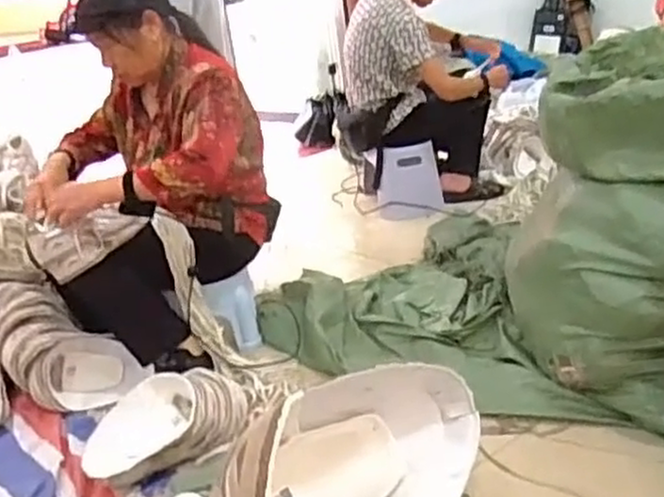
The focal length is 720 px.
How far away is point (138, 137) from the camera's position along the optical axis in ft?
5.70

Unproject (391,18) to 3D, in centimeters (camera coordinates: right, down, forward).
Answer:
(19.3, -75.0, 229.7)

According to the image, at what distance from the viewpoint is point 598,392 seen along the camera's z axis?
4.466 ft

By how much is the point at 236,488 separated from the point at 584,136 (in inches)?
38.76

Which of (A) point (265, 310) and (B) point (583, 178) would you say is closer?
(B) point (583, 178)

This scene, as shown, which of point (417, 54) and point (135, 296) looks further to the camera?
point (417, 54)

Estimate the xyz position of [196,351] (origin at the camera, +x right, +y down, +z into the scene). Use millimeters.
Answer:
(-313, 237, 1685)

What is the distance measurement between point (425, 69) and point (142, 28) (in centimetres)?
104.8

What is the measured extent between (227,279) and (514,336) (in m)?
0.68

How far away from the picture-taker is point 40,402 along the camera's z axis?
66.91 inches

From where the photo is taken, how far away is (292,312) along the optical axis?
1844 millimetres

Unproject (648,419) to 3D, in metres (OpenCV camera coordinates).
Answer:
(0.576, 0.311, 1.303)

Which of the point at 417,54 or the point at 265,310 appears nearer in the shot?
the point at 265,310

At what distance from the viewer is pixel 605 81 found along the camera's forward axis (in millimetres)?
1427

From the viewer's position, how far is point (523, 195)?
2.40 metres

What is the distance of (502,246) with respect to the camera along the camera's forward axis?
6.368 feet

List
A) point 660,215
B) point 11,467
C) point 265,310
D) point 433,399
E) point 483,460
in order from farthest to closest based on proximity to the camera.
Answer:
1. point 265,310
2. point 11,467
3. point 483,460
4. point 660,215
5. point 433,399

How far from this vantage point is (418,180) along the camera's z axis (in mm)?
2505

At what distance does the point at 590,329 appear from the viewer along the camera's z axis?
1.32 meters

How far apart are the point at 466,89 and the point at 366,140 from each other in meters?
0.39

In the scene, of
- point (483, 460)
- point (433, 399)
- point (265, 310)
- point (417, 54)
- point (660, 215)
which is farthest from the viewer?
point (417, 54)

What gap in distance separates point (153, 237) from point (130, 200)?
0.479 feet

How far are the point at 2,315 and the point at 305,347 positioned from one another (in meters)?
0.73
